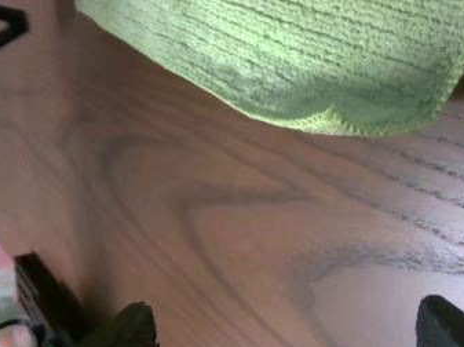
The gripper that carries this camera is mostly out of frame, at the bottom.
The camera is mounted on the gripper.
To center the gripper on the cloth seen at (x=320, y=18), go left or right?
right
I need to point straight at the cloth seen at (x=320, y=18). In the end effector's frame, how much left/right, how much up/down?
1.5 cm right / 5.4 cm up
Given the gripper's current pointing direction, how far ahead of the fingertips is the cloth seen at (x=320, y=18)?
9.7 cm
